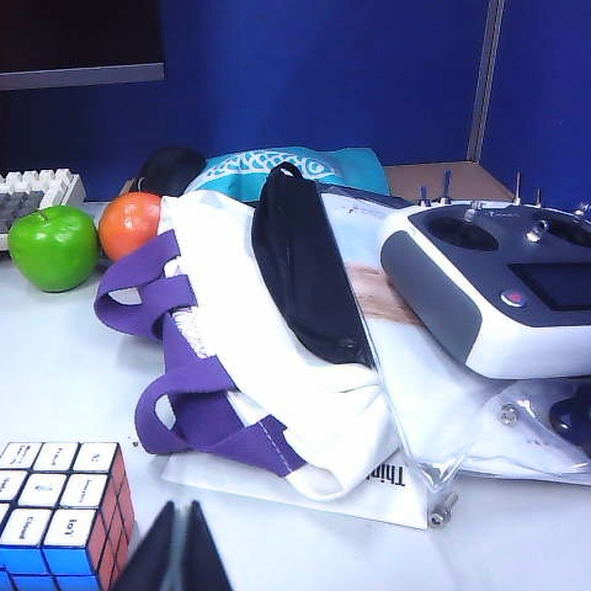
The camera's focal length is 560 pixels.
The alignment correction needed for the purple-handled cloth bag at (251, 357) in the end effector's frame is 16 millimeters right and 132 millimeters down.
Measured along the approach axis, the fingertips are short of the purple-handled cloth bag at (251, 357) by 211 millimeters.
